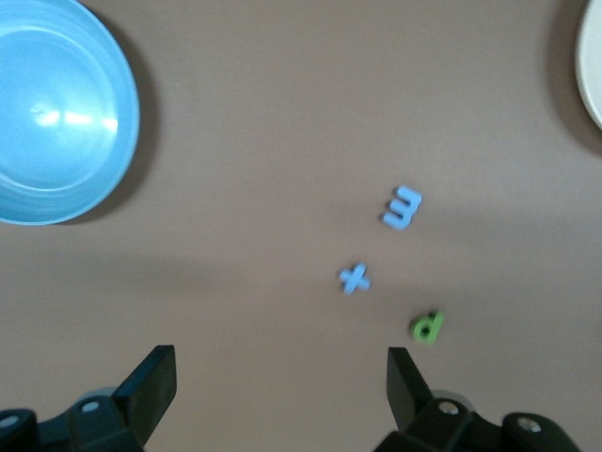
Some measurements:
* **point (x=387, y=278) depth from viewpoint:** 0.36 meters
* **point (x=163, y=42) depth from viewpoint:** 0.32 meters
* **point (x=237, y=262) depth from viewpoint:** 0.35 meters
